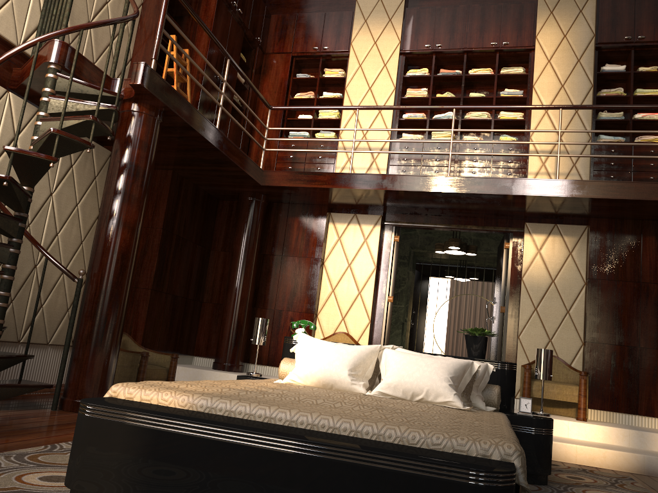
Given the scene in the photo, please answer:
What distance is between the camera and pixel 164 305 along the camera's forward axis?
18.9ft

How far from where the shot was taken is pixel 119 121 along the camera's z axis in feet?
13.7

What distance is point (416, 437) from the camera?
1.77 meters

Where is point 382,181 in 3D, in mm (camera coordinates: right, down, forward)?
(525, -638, 5572)

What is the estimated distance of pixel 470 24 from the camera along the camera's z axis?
655 cm

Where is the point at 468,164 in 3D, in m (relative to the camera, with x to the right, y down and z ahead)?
(1.52, -0.89, 6.21)

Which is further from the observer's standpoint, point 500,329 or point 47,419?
point 500,329

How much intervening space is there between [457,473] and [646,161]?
532cm

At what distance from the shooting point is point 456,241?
260 inches

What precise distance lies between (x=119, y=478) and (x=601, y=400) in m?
4.77

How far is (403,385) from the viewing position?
2919mm

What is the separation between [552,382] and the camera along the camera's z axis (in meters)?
5.09

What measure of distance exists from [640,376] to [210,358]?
4.33 meters

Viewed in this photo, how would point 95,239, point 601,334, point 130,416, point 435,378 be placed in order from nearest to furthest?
1. point 130,416
2. point 435,378
3. point 95,239
4. point 601,334

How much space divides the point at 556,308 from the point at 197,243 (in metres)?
3.81

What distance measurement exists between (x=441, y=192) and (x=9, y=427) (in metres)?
3.95

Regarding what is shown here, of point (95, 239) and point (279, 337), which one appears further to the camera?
point (279, 337)

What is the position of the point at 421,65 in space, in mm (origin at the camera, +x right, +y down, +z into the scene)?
(1122, -2200, 6932)

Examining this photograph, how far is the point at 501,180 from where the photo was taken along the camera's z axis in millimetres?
5272

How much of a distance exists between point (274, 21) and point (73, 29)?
4.20 meters

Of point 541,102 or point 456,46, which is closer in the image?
point 541,102

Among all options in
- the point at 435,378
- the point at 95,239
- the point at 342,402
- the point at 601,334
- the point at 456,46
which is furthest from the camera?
the point at 456,46

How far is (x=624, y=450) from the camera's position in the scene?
4.28 metres
